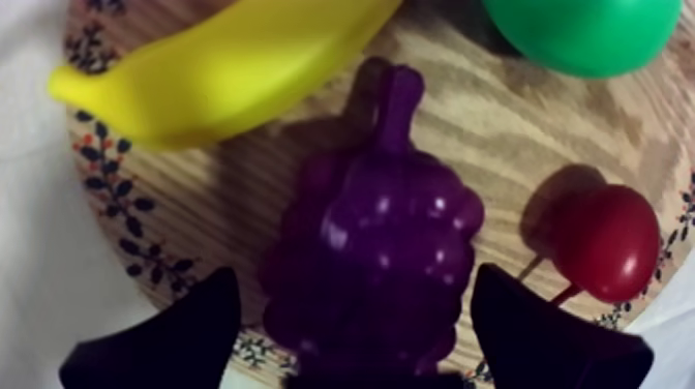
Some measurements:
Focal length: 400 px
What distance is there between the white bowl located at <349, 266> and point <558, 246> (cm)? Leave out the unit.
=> Not in this picture.
Give the pixel coordinates of the round wooden board.
=> <497, 135>
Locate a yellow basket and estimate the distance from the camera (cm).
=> Not in this picture.
Point to a banana, then give the depth in cm.
=> <217, 63>, 9.4 cm
Where along the depth axis is point <286, 204>, counting from the camera (cm)? Leave out the unit.
=> 14.7
